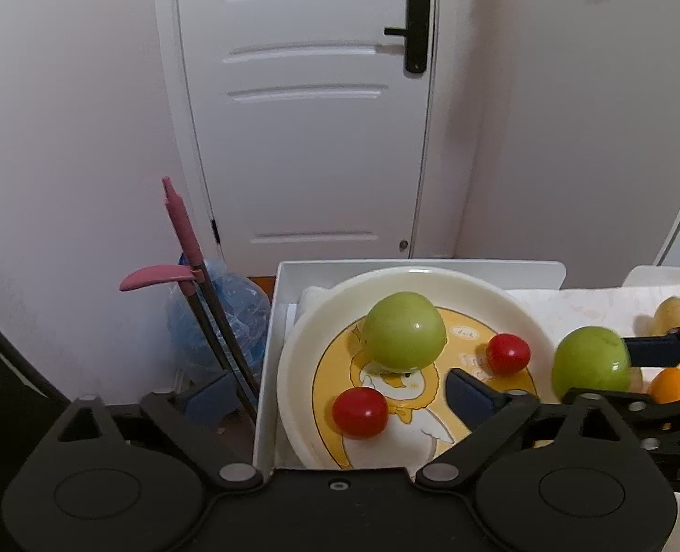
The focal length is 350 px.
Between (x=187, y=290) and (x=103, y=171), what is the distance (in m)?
0.482

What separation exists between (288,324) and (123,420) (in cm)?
16.7

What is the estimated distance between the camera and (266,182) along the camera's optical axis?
115.5cm

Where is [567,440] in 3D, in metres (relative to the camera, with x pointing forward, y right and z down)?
(0.060, 0.053, 0.038)

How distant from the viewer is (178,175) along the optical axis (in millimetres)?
1041

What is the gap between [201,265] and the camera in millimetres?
398

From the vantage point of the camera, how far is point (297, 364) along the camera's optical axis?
21.4 cm

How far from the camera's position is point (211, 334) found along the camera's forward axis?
482 mm

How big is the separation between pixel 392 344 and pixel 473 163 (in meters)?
1.109

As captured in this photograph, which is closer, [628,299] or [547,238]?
[628,299]

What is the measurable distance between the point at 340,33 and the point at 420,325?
0.971 metres

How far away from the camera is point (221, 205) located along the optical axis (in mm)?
1198

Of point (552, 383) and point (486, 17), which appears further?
point (486, 17)

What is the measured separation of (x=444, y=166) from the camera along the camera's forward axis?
112.7 cm

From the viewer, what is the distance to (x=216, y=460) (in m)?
0.062

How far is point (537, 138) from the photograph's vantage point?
70.7 centimetres

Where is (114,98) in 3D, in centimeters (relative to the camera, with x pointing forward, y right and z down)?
(62.0, -54.2, -44.0)

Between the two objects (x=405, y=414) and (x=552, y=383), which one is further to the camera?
(x=405, y=414)

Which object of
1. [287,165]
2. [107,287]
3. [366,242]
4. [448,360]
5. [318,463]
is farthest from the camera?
[366,242]

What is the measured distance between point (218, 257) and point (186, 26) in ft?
2.967

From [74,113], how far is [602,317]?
914 millimetres

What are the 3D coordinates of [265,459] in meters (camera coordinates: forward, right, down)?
(0.164, -0.040, 0.098)

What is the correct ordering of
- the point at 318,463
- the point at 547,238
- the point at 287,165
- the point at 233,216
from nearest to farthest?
the point at 318,463 → the point at 547,238 → the point at 287,165 → the point at 233,216
